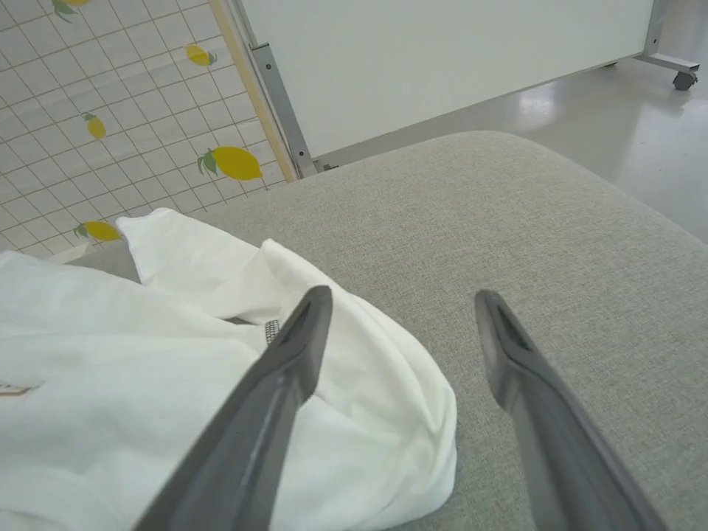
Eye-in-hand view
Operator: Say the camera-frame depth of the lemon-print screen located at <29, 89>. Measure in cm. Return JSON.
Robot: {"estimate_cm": 65.3}
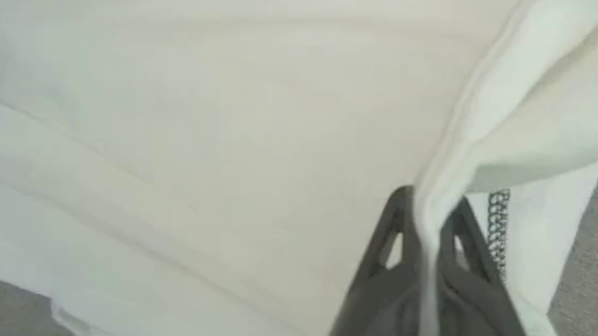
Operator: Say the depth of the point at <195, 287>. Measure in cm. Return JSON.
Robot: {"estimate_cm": 19.4}
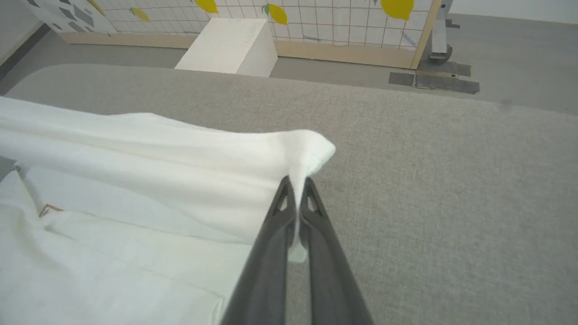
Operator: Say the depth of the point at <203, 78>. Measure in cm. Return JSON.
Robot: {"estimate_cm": 28.9}
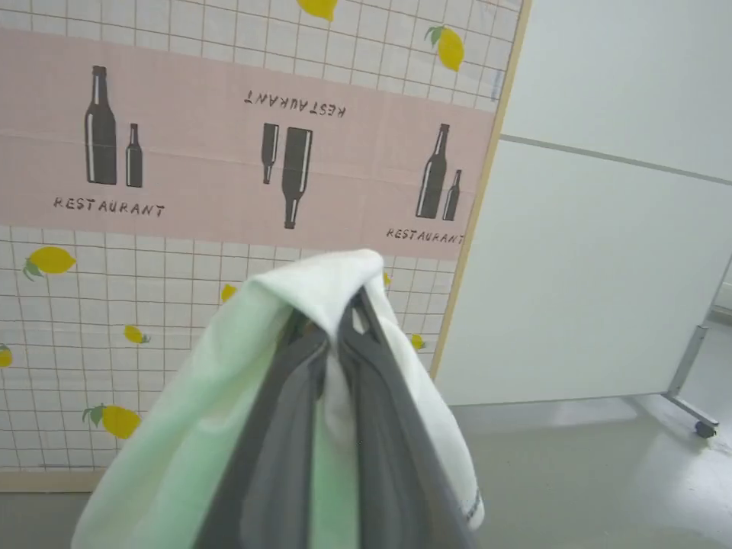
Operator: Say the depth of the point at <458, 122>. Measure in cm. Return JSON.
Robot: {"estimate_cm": 73.9}
